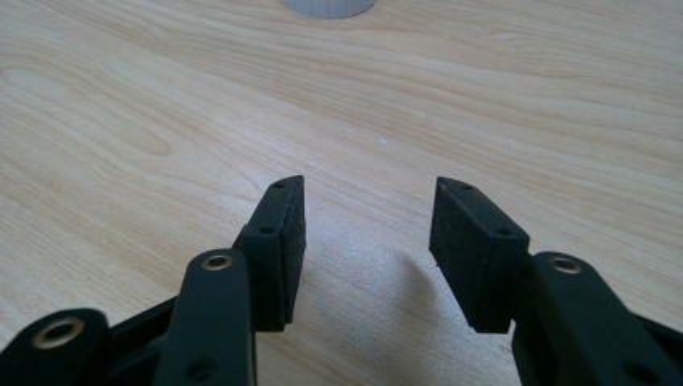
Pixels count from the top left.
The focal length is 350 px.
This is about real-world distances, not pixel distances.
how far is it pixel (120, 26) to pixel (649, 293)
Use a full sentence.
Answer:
From pixel (120, 26) to pixel (649, 293) it is 261mm.
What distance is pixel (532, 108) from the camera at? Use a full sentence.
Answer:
Along the camera's viewing axis, pixel (532, 108) is 161mm out.
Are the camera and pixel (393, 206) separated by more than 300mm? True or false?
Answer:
false
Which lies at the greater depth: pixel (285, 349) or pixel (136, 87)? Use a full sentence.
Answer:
Measured from the camera, the farther of pixel (285, 349) and pixel (136, 87) is pixel (136, 87).
